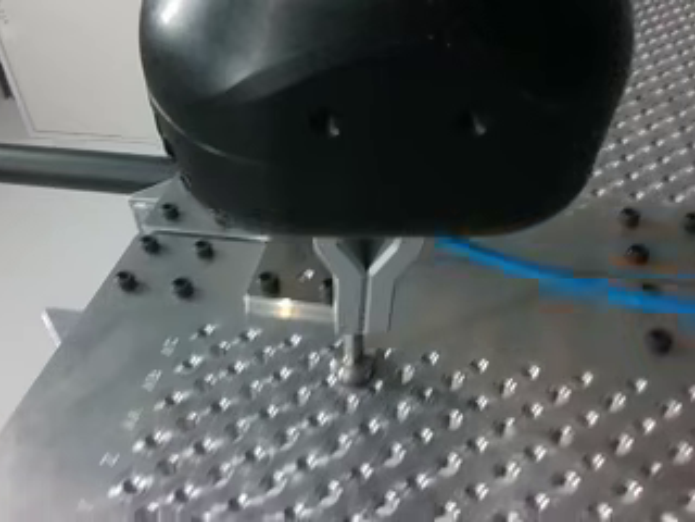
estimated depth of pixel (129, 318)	0.299 m
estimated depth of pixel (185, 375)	0.272 m
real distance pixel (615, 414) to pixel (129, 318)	0.209 m
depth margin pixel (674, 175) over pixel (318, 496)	0.156 m
